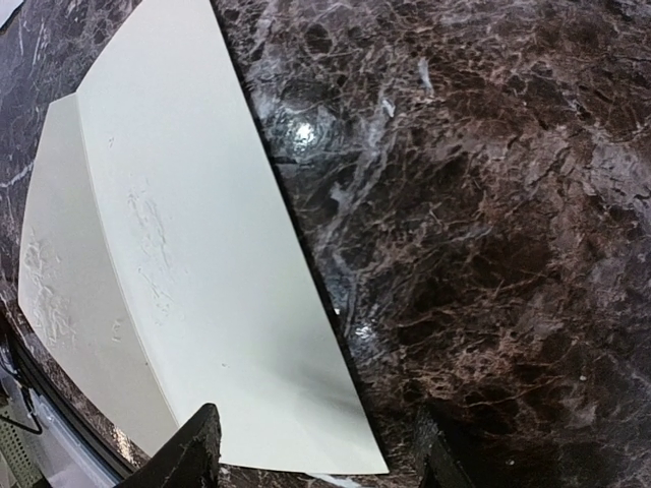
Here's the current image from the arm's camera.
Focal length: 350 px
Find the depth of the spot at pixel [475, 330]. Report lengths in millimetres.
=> Approximately 85 millimetres.
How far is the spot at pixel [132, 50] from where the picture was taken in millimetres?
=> Approximately 130 millimetres.
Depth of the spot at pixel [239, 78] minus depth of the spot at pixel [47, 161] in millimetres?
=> Approximately -82 millimetres.
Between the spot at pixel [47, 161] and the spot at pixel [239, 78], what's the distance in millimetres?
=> Approximately 181 millimetres.
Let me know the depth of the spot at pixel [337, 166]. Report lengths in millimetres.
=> Approximately 96 millimetres.
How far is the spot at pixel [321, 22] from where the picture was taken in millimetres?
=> Approximately 90 millimetres.
